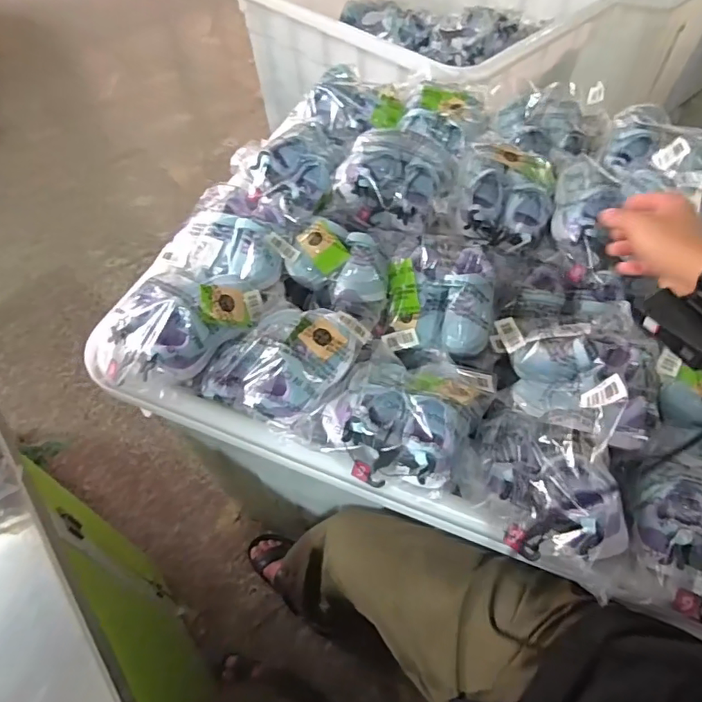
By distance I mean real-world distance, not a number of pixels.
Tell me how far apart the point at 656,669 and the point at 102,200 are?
7.185 ft

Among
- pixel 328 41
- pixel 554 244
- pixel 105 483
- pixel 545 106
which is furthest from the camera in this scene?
pixel 328 41

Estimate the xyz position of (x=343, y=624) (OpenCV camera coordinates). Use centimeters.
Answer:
(-1.7, 57.8, 106.6)

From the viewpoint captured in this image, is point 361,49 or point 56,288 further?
point 56,288

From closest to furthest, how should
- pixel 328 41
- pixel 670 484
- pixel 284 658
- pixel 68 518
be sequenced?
pixel 670 484, pixel 68 518, pixel 284 658, pixel 328 41

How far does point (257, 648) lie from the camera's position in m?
1.027

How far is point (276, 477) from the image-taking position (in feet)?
2.740

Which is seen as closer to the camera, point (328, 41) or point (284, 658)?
point (284, 658)

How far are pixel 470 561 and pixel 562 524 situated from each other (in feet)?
0.423

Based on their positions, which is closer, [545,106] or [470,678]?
[470,678]

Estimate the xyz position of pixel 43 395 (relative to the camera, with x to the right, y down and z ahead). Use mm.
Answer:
(-859, 125, 1407)

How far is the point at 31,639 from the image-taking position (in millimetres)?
423

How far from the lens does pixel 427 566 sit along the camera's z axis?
0.582m

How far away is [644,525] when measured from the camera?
1.701ft

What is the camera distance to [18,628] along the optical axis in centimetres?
42.8

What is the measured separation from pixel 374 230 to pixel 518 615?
21.41 inches

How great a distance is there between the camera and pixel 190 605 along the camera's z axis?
1086mm

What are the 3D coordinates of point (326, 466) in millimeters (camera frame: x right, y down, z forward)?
(-28, 130, 570)

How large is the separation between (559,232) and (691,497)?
15.17 inches

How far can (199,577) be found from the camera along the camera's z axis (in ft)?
3.670

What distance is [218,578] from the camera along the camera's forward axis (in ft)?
3.681

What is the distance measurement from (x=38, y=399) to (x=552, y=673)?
142.3cm

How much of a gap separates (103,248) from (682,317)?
1.863 metres
